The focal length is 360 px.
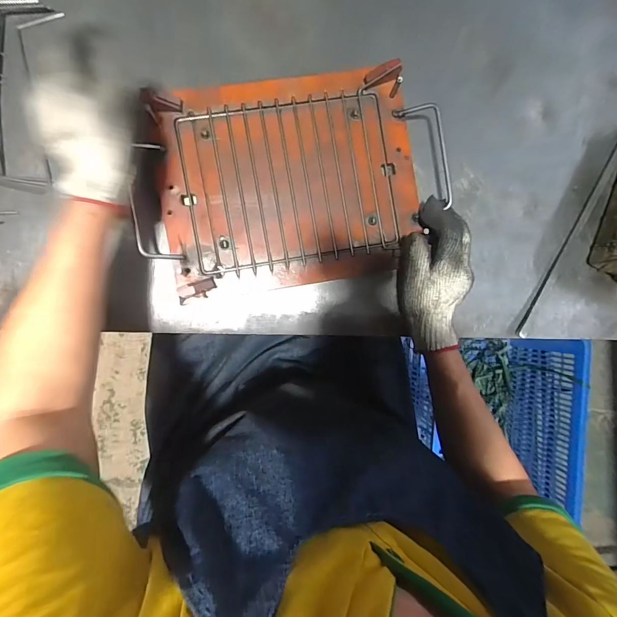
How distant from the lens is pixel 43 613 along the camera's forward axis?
166 mm

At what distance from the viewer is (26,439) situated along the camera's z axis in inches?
9.89

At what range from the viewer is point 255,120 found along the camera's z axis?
0.427 metres

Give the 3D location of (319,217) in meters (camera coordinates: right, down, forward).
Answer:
(0.013, -0.110, 0.434)

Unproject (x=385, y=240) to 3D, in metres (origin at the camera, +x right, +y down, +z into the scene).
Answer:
(0.096, -0.085, 0.445)

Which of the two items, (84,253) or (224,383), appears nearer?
(84,253)

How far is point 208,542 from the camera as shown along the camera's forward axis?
220 mm

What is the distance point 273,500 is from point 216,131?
1.292ft

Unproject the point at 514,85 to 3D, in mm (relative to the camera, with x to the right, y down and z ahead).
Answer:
(265, -287, 460)

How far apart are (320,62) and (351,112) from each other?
0.084 m

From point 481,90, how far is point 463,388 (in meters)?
0.379

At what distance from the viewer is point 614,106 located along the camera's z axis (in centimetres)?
48.4

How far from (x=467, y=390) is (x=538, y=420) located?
89.6cm

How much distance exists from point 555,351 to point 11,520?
1.204 meters

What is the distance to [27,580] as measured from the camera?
175 millimetres

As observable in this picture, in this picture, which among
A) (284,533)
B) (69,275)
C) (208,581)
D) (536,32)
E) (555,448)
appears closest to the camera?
(208,581)

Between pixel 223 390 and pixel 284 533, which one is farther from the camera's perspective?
pixel 223 390

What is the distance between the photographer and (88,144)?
297 millimetres

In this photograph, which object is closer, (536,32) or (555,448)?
(536,32)

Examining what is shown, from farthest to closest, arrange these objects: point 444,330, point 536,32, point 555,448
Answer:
point 555,448
point 536,32
point 444,330

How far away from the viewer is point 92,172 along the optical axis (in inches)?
11.95

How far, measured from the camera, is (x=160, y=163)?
417 millimetres

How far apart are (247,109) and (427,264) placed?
0.280 metres
